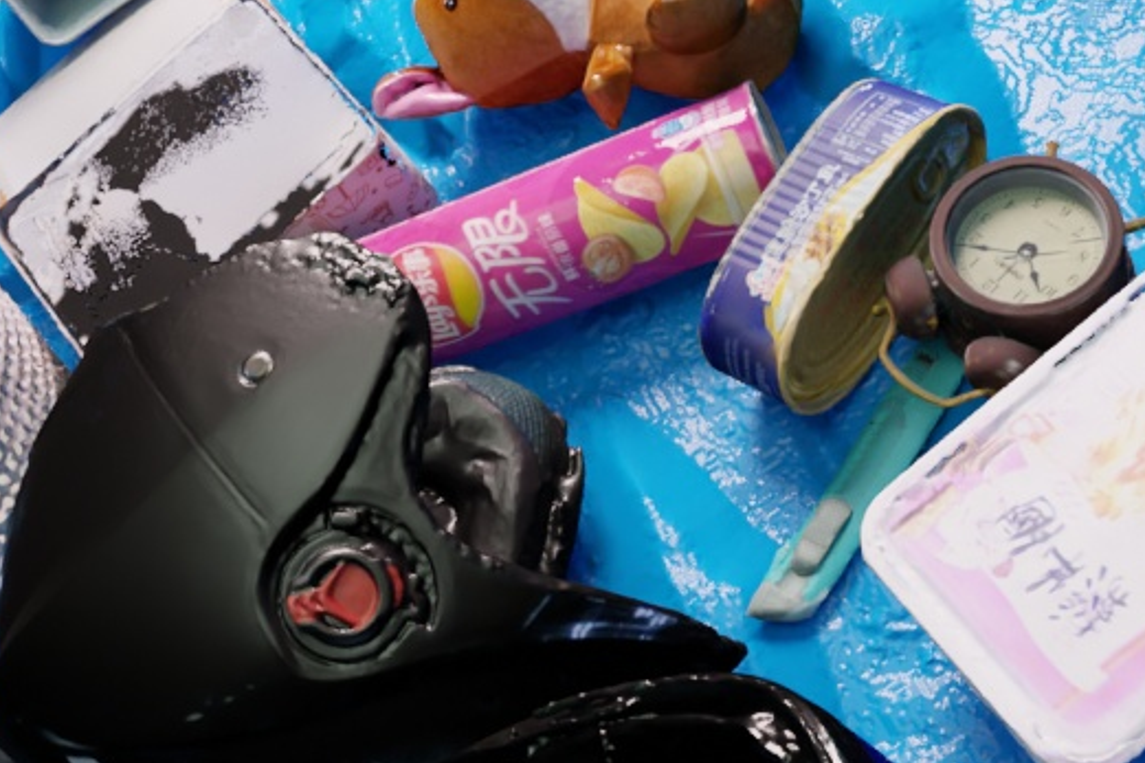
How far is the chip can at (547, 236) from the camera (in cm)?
89.7
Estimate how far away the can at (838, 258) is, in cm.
83.9
